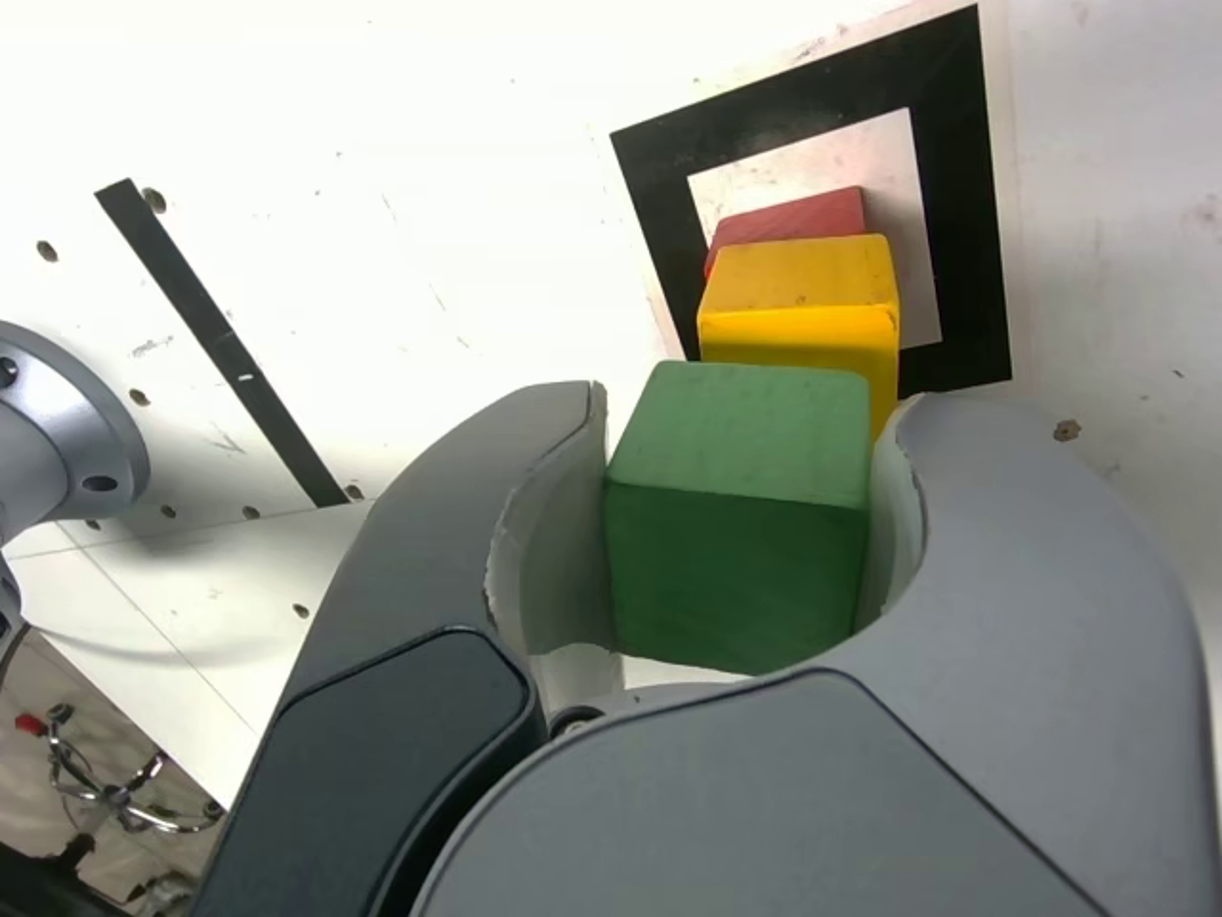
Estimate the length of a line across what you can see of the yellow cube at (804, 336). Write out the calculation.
Actual size ≈ 3.9 cm
Endpoints: (699, 336), (898, 336)
Size in the image = 898 - 699 = 199 px
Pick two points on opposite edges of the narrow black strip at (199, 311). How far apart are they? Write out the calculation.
Actual size ≈ 14.8 cm
Endpoints: (111, 187), (336, 503)
Size in the image = sqrt((336 - 111)^2 + (503 - 187)^2) = 388 px
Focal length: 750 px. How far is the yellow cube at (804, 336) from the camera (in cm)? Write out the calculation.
Distance = focal length * actual size / size in the image = 750 * 3.9 / 199 = 14.7 cm
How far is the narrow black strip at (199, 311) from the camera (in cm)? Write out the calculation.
Distance = focal length * actual size / size in the image = 750 * 14.8 / 388 = 28.6 cm
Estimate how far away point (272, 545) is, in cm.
36.6
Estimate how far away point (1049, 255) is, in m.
0.207
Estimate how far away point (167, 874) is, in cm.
298.5
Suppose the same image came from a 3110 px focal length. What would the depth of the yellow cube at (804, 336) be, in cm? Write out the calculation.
Distance = focal length * actual size / size in the image = 3110 * 3.9 / 199 = 60.9 cm
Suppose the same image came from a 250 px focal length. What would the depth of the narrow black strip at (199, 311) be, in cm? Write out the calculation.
Distance = focal length * actual size / size in the image = 250 * 14.8 / 388 = 9.5 cm
